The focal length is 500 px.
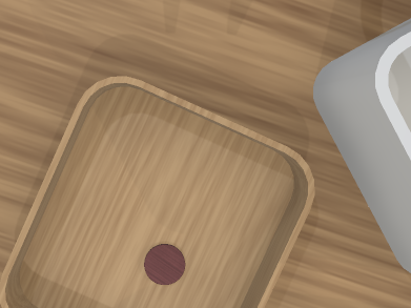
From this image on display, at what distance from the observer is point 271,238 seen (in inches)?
10.83

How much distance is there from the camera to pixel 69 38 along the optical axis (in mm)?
261

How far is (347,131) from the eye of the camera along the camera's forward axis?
9.89 inches

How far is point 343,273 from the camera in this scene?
283 mm

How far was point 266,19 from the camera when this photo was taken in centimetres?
27.1

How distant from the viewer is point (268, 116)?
0.274 meters

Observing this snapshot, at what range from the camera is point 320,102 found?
26.8 centimetres

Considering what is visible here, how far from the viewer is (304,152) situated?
0.277m

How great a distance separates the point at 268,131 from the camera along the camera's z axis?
0.274 m
